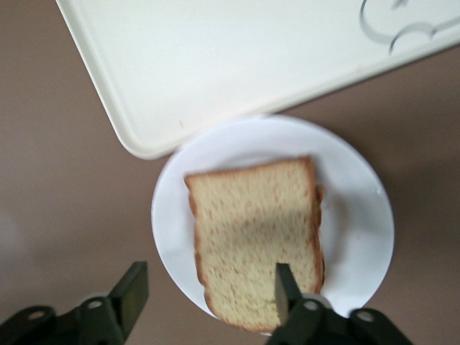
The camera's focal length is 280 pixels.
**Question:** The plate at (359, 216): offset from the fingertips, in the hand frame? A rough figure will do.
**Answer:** 0.12m to the right, 0.01m up, 0.08m forward.

